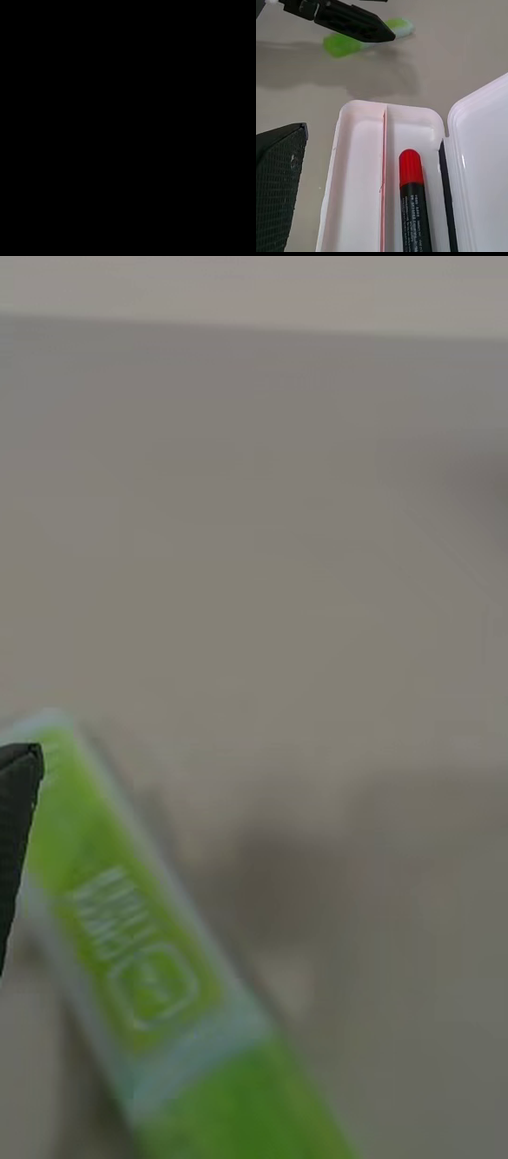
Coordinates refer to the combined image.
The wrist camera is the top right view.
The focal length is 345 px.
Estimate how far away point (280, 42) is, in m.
0.38
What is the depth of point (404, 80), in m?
0.36
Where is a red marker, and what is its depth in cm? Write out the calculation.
Position in the image: (415, 234)
Edges: (402, 232), (429, 230)
Size in pixels = sqrt((429 - 402)^2 + (232 - 230)^2) = 27 px
True size: about 1.7 cm
Distance = focal length * true size / size in pixels = 345 * 1.7 / 27 = 21.7 cm
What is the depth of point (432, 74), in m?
0.38
